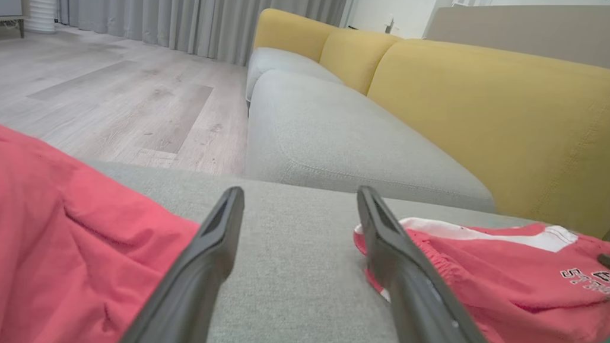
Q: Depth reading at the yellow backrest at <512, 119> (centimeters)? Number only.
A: 74.4
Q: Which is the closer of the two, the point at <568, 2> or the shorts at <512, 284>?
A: shorts at <512, 284>
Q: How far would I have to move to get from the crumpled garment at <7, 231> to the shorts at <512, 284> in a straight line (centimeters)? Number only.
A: 35.1
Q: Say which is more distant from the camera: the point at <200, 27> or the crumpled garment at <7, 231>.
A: point at <200, 27>
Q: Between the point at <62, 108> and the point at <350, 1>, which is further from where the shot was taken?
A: point at <350, 1>
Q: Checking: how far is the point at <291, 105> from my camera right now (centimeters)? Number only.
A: 84.9
